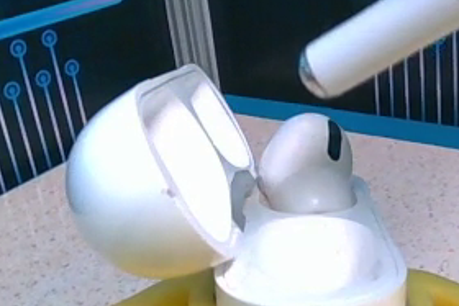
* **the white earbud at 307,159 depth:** 8 cm.
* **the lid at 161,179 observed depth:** 7 cm.
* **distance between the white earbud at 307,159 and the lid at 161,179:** 2 cm.
